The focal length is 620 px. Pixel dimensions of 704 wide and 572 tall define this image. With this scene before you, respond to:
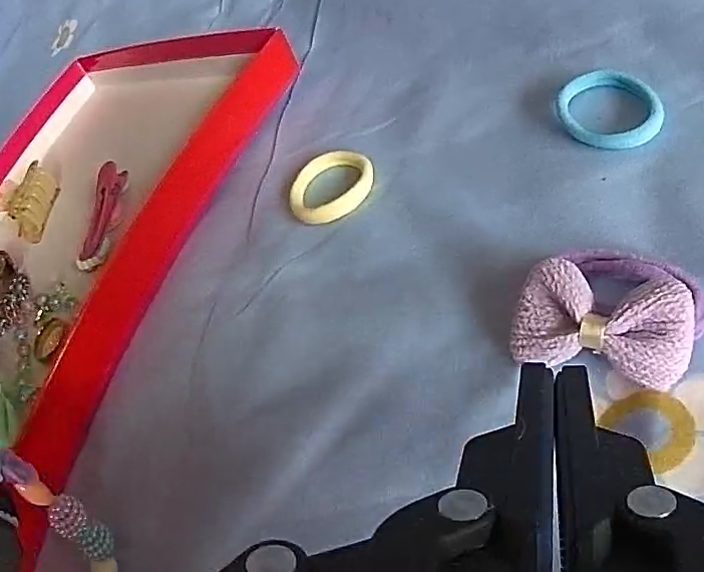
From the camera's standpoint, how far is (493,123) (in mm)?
224

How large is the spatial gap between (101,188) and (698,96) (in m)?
0.280

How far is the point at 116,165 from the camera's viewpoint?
33.6 cm

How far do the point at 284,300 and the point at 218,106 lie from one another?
0.105 meters

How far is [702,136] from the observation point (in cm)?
17.0

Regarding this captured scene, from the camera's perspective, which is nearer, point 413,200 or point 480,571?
point 480,571

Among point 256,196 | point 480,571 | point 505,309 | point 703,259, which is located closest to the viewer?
point 480,571

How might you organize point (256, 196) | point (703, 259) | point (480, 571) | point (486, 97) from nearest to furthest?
point (480, 571), point (703, 259), point (486, 97), point (256, 196)

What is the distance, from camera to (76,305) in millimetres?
274

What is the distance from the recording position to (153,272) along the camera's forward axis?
25.4 cm

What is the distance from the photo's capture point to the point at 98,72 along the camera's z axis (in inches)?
15.79

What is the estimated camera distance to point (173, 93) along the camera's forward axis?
1.162ft

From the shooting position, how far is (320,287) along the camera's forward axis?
0.213 m

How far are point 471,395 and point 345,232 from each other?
8.7 cm

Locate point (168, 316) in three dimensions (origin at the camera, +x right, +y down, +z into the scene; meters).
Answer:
(-0.075, 0.013, 0.242)

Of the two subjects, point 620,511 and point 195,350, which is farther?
point 195,350

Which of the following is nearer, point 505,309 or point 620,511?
point 620,511

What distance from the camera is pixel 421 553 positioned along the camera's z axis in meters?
0.072

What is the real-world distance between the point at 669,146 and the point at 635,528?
5.81 inches

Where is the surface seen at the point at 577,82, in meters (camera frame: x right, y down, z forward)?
(0.079, -0.074, 0.204)

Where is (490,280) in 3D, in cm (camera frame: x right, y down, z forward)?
(4.2, -0.2, 18.2)

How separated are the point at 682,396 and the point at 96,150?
0.350m
